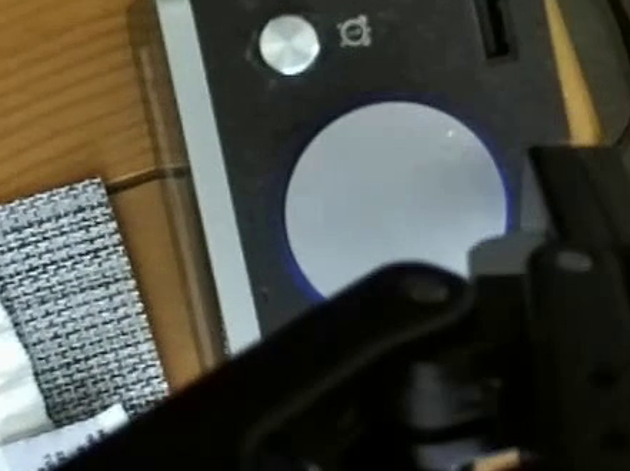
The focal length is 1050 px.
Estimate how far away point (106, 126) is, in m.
0.248
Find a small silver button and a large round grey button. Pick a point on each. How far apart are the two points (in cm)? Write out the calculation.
Small silver button: at (287, 44), depth ≈ 18.5 cm
Large round grey button: at (399, 196), depth ≈ 18.7 cm
Offset across the image ≈ 3.3 cm
Depth offset = 18.7 − 18.5 = 0.2 cm
Straight-line distance = √(offset across the image² + depth offset²) = √(3.3² + 0.2²) = 3.3 cm
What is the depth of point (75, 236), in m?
0.247
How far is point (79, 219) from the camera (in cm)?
24.7
